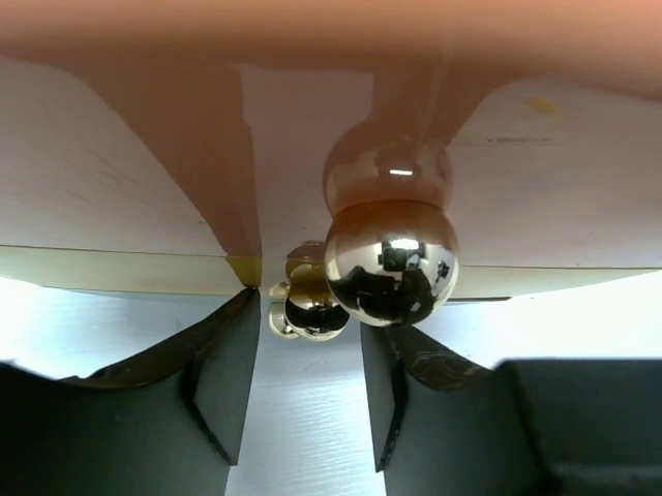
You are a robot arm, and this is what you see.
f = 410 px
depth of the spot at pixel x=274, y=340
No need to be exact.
268 mm
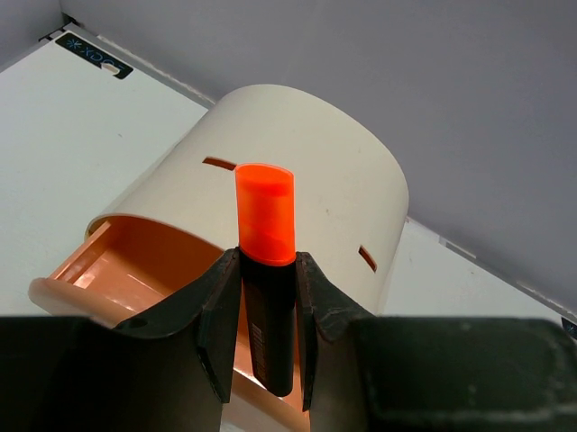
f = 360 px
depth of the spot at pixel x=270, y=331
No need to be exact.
140 mm
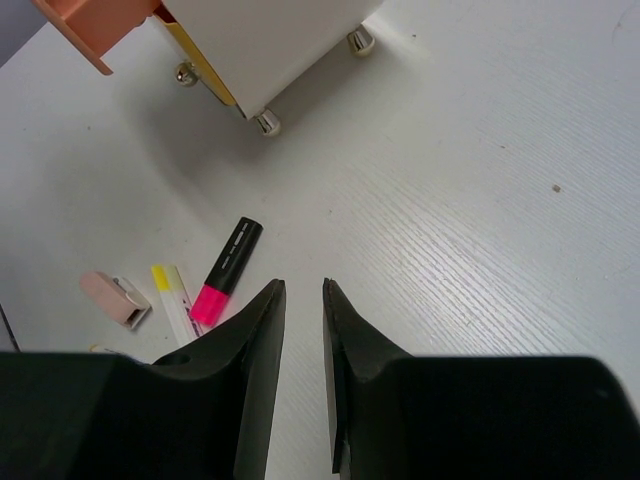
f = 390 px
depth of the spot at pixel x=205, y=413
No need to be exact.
63 mm
